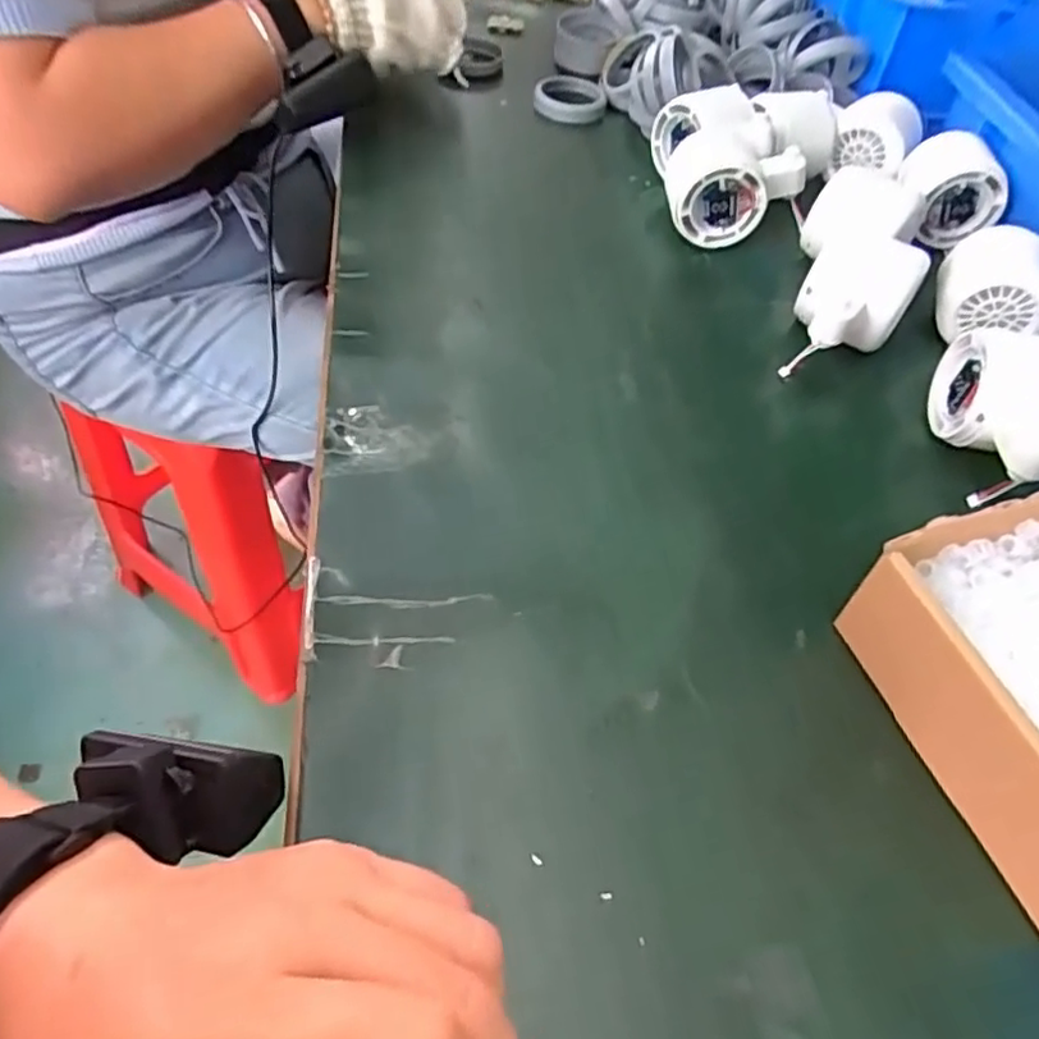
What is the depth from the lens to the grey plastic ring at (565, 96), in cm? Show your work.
Edge pixels: (533, 100), (606, 100)
Physical size across the view ≈ 6.0 cm
Size in pixels = 606 - 533 = 73 px
Focal length ≈ 750 px
Depth = focal length * physical size / size in pixels = 750 * 6.0 / 73 = 61.6 cm
